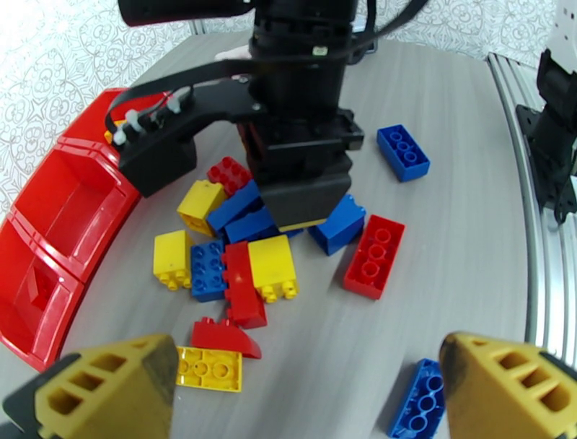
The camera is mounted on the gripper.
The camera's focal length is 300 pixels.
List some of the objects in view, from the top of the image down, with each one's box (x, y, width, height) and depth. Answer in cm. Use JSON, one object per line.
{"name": "red plastic bin", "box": [58, 88, 107, 79], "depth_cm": 34.5}
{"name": "blue toy brick", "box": [376, 125, 54, 57], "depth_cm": 28.7}
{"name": "red plastic bin", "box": [12, 144, 127, 138], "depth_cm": 32.9}
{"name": "yellow toy brick", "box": [177, 180, 49, 57], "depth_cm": 27.2}
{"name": "red toy brick", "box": [343, 215, 62, 85], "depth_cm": 23.2}
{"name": "yellow toy brick", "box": [153, 230, 42, 61], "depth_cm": 23.3}
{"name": "yellow toy brick", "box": [248, 235, 51, 68], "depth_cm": 22.3}
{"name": "blue toy brick", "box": [191, 240, 35, 62], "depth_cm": 23.5}
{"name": "red toy brick", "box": [222, 242, 46, 87], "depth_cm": 20.7}
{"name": "red toy brick", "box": [191, 318, 71, 41], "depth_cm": 19.8}
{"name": "yellow toy brick", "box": [176, 347, 66, 45], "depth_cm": 19.3}
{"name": "blue toy brick", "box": [387, 359, 58, 80], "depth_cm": 15.7}

